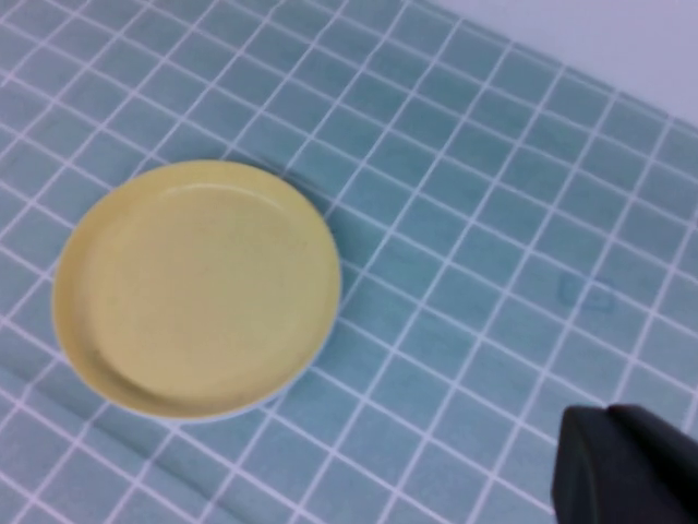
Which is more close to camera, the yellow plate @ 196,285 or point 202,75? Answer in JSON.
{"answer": "yellow plate @ 196,285"}
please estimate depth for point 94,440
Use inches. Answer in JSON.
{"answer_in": 16.5}
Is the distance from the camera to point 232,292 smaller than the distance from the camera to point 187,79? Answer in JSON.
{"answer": true}
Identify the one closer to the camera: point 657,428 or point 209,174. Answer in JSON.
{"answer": "point 657,428"}
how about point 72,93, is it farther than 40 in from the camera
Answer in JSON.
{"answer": false}
